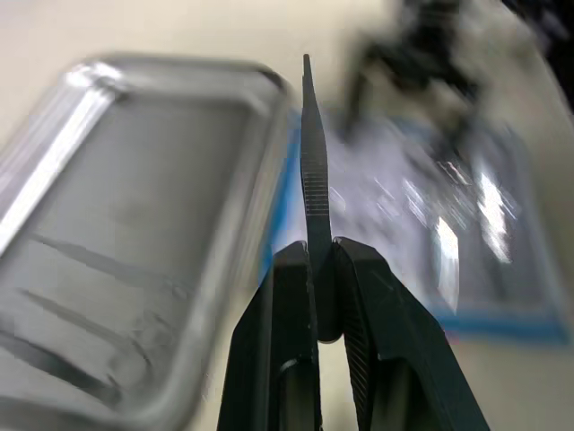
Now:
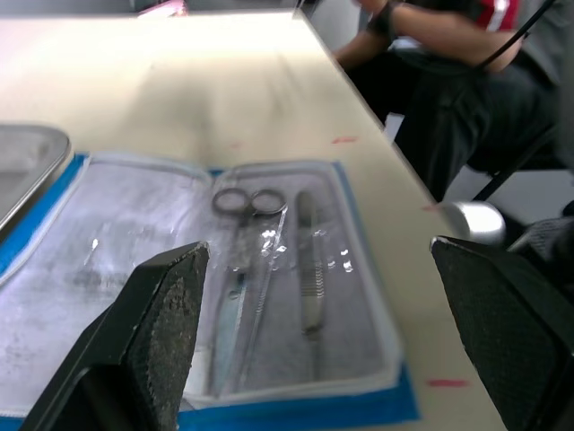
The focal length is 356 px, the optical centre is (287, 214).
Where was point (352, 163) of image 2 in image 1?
[526, 138]
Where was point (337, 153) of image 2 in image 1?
[512, 123]
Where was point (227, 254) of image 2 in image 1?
[425, 215]
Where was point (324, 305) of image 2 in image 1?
[500, 268]
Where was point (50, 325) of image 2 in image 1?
hidden
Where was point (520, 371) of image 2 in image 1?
on the gripper
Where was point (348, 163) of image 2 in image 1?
[522, 137]
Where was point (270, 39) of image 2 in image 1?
out of view
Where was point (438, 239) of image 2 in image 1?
on the gripper
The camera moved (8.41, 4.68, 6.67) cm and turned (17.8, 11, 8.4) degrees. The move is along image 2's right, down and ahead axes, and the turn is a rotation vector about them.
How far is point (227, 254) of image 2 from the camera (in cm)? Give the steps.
Match in image 1: (425, 215)
Lens distortion: small
Without the rotation = (425, 215) rotated by (-17.8, -11, -8.4) degrees = (362, 311)
Parallax in x = 362 − 227 = 135 px
Pixels from centre = 362 − 287 = 75 px
Depth = (focal length × move right − pixels from centre × move ahead) ÷ parallax = (356 × 8.41 − 75 × 6.67) ÷ 135 = (2993.96 − 500.25) ÷ 135 = 2493.71 ÷ 135 = 18.5 cm
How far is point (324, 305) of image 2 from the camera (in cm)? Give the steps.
Match in image 1: (500, 268)
Lens distortion: small
Without the rotation = (500, 268) rotated by (-17.8, -11, -8.4) degrees = (442, 351)
Parallax in x = 442 − 324 = 118 px
Pixels from centre = 442 − 287 = 155 px
Depth = (focal length × move right − pixels from centre × move ahead) ÷ parallax = (356 × 8.41 − 155 × 6.67) ÷ 118 = (2993.96 − 1033.85) ÷ 118 = 1960.11 ÷ 118 = 16.6 cm
